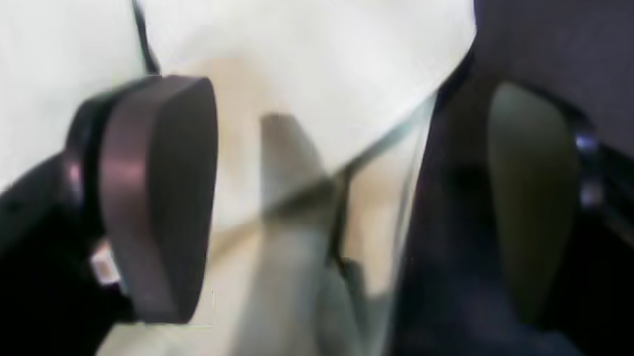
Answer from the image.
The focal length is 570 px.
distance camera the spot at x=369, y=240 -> About 195 millimetres.
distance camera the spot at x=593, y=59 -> About 160 millimetres.
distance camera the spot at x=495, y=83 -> About 173 millimetres.
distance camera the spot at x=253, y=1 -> About 194 millimetres.
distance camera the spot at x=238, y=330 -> About 195 millimetres.
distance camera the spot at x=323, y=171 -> About 190 millimetres.
